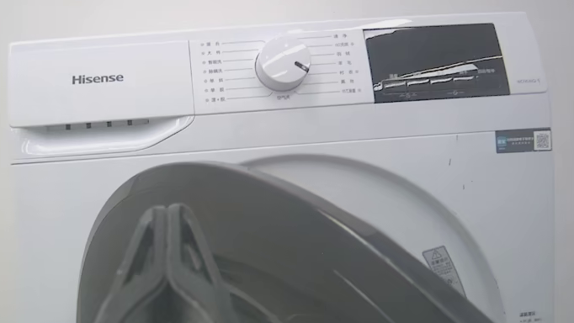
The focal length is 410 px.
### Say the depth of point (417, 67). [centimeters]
51.0 centimeters.

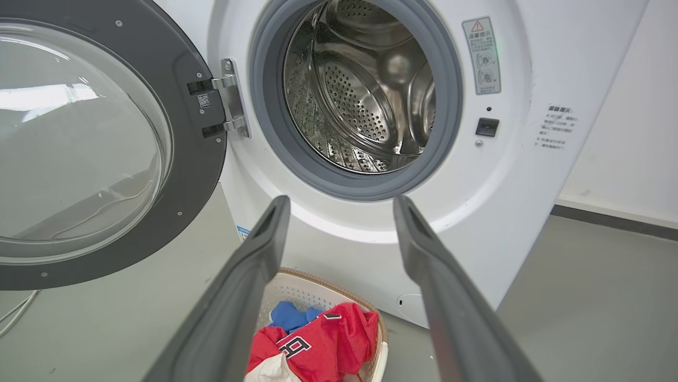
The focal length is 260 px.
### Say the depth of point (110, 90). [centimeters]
34.2 centimeters.

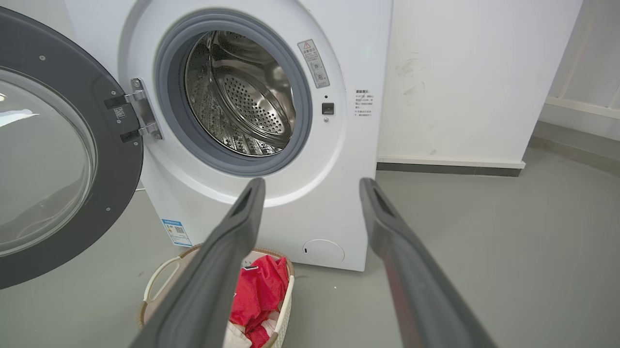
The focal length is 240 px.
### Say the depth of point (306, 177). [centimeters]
54.5 centimeters.

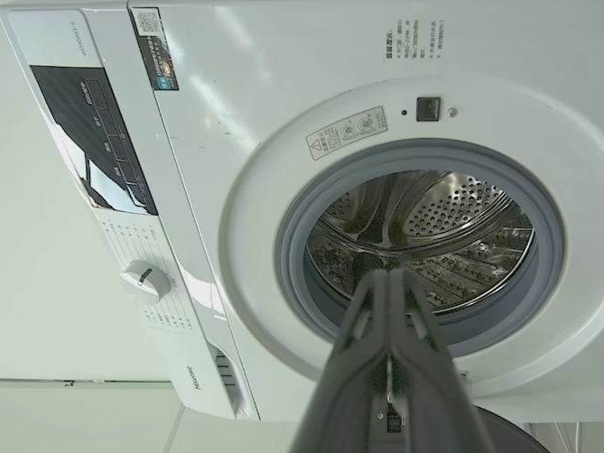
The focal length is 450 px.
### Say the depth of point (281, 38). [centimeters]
38.2 centimeters.

